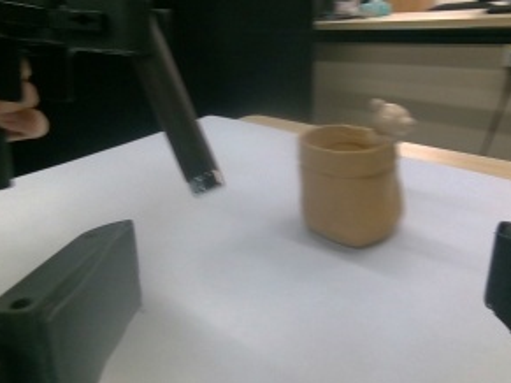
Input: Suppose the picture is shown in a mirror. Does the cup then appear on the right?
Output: no
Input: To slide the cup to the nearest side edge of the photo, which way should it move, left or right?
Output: right
